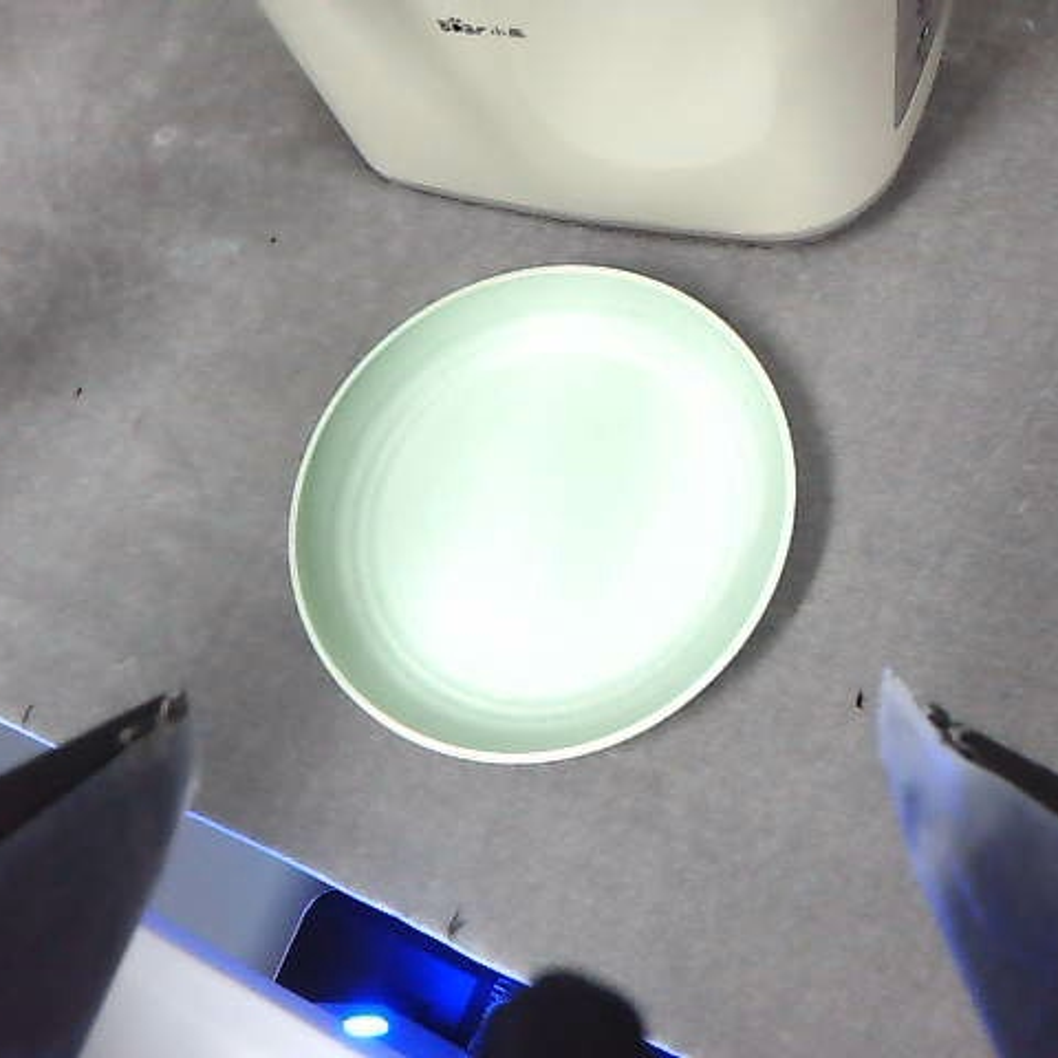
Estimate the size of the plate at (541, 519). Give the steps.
True size ≈ 19.8 cm
Edges: (356, 699), (729, 327)
Apparent size = sqrt((729 - 356)^2 + (699 - 327)^2) = 527 px
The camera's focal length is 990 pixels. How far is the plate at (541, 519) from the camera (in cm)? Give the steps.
Depth = focal length * true size / apparent size = 990 * 19.8 / 527 = 37.2 cm
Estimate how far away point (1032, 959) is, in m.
0.101
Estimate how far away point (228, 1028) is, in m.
0.360
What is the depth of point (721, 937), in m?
0.330
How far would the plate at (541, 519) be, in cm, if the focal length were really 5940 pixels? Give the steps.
Depth = focal length * true size / apparent size = 5940 * 19.8 / 527 = 223.2 cm
